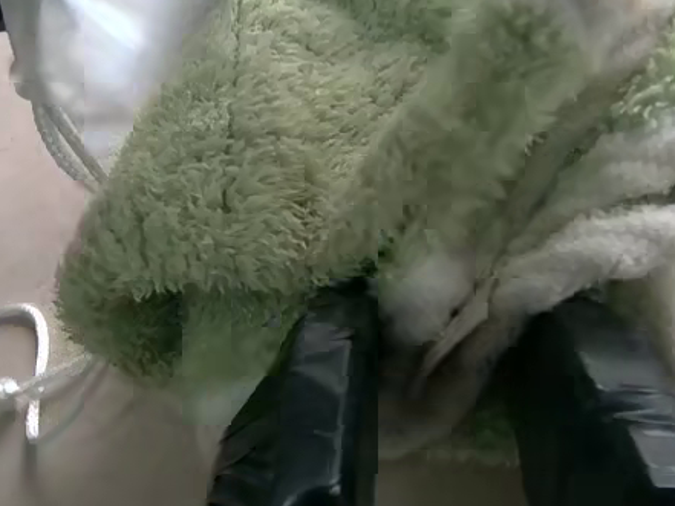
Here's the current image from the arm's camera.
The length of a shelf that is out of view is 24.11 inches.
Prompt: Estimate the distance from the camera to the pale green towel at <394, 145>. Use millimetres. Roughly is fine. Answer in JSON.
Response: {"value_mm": 79}

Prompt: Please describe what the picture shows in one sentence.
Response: Two black gripper fingers press into a fluffy green and whitish fabric on a plain, pale surface, with white cords lying to the left.

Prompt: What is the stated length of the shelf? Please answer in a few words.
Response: 24.11 inches

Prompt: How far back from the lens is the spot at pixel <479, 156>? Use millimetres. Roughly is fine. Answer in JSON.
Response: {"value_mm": 72}

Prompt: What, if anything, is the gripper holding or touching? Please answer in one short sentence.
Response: The gripper is touching a fluffy fabric item.

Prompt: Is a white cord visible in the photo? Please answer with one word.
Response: Yes

